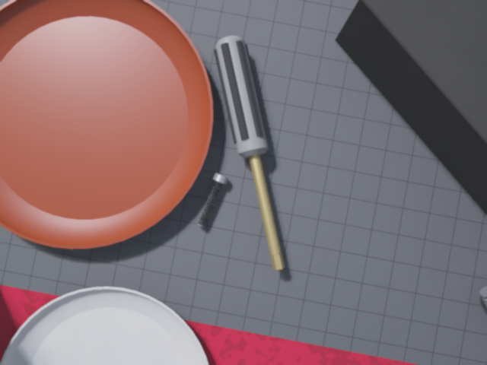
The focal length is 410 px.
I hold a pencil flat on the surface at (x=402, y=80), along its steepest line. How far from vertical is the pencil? 0 degrees
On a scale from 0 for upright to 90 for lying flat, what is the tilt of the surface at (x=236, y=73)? 81 degrees
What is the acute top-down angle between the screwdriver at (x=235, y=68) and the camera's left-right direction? 78 degrees
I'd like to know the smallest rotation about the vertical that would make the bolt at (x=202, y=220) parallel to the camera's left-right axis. 67 degrees
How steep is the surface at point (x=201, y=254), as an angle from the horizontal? 0 degrees
